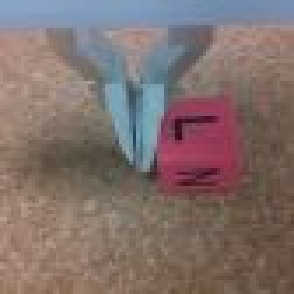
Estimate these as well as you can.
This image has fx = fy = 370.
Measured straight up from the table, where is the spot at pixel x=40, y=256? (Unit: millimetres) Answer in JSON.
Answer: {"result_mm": 0}
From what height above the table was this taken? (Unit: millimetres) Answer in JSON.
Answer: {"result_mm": 173}
